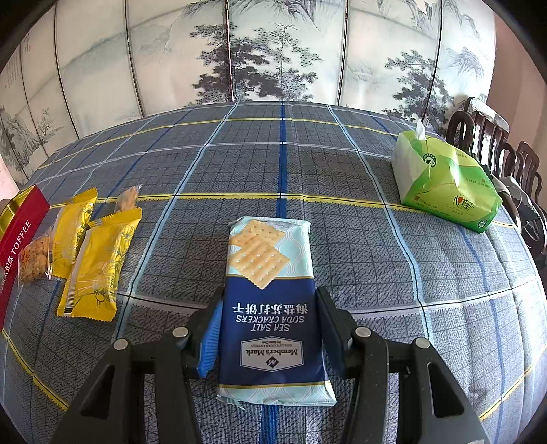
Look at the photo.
> In terms of distance to the camera, which is greater: the spot at (268,61) or the blue soda cracker packet at (270,273)?
spot at (268,61)
> the depth at the small wrapped snack at (127,198), in inches? Number only.
7
> Ranking the spot at (278,81) and the green tissue pack at (444,184) by distance from the camera, which comes out farther?
spot at (278,81)
> What distance is the spot at (362,278) from the camera at, in inches? Number only.
5
> If I'm looking through this camera, how far away is the spot at (316,58), in inches? Number only.
25
> Using depth, how far is the spot at (278,81) from the green tissue pack at (444,184), in inches? Number only.
34
> Checking: how far is the spot at (447,266) from my camera right now, in inches? Number only.
5
> Distance of the spot at (194,66) from the lens, in inches? Number only.
25
